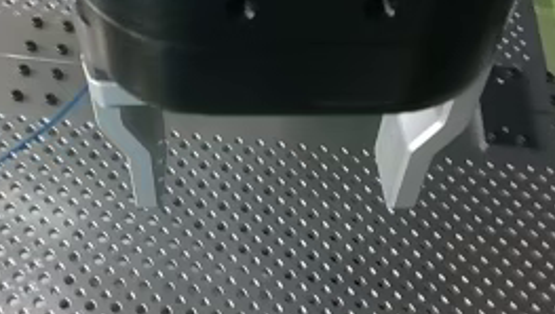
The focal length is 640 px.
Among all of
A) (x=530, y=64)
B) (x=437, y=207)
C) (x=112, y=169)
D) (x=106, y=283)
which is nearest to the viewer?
(x=106, y=283)

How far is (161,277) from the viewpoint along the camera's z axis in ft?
1.70

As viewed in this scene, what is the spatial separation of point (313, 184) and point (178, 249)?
0.455 ft

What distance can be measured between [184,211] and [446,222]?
235 millimetres

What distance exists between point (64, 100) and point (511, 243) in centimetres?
42.7

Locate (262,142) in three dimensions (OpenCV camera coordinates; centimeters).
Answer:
(-1.4, -1.4, 60.1)

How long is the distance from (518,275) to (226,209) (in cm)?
25.9

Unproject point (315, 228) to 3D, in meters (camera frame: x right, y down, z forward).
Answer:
(0.033, 0.063, 0.564)

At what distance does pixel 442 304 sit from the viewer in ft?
1.80

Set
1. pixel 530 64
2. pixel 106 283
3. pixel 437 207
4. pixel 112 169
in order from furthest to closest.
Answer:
pixel 530 64
pixel 437 207
pixel 112 169
pixel 106 283

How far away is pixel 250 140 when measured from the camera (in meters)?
0.60

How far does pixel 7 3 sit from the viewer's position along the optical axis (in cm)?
63.5

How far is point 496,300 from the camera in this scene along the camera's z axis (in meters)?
0.56

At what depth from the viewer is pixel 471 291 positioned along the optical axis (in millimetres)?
560

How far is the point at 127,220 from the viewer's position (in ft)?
1.77

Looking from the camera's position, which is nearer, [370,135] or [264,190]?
[264,190]

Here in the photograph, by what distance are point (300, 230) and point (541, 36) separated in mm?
371

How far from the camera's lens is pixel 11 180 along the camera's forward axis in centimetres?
53.6

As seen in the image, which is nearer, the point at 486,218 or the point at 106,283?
the point at 106,283

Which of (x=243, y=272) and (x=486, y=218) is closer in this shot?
(x=243, y=272)

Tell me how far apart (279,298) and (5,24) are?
0.38m

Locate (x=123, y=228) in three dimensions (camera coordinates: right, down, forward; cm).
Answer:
(-13.0, 6.1, 53.1)

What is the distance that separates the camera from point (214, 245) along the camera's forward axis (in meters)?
0.54
